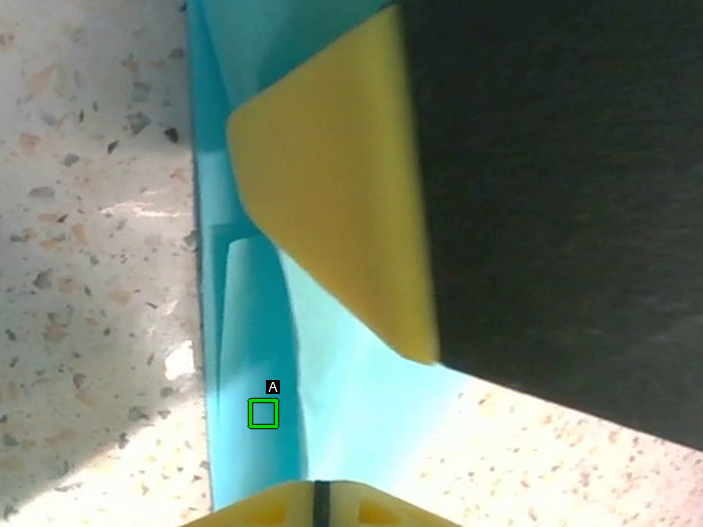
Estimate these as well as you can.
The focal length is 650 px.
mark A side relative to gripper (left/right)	left
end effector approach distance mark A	1.2 in
